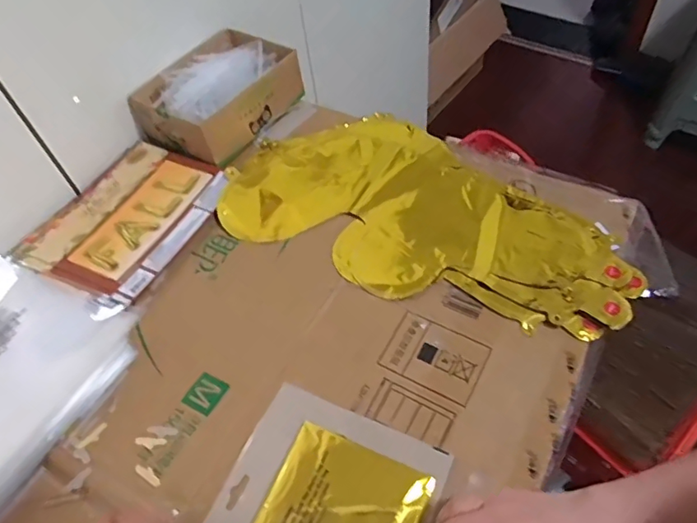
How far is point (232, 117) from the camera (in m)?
0.656
